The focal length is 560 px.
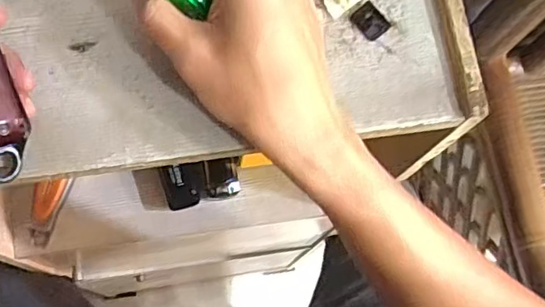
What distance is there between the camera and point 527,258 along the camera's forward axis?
0.862 m

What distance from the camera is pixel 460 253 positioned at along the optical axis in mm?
340

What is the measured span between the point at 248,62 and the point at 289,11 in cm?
3.4

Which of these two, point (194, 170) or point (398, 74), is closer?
point (398, 74)

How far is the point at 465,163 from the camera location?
1.006 metres

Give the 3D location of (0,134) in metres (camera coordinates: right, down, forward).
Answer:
(-0.150, -0.011, 0.295)

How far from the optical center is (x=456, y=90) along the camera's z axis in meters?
0.370

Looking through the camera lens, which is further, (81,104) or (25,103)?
(81,104)

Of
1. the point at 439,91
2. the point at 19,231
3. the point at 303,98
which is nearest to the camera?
the point at 303,98

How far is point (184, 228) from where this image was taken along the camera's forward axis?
0.621 m

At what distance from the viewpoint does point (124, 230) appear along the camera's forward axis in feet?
2.015

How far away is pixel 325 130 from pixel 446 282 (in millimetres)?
116

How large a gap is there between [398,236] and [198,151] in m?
0.127

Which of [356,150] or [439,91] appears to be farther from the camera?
[439,91]

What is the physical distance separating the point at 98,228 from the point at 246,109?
37.6cm

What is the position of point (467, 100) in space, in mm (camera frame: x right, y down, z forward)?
(118, -31, 362)

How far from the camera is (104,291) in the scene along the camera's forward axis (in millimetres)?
1145

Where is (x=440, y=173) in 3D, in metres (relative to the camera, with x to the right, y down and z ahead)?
(0.316, 0.042, 1.109)

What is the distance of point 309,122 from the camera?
0.297 meters

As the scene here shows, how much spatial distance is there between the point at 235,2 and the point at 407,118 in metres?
0.136

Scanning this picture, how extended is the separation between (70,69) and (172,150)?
8.5 cm

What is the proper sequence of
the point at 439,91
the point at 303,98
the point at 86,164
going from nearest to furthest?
the point at 303,98 < the point at 86,164 < the point at 439,91

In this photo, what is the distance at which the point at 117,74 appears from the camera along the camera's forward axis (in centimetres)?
35.1
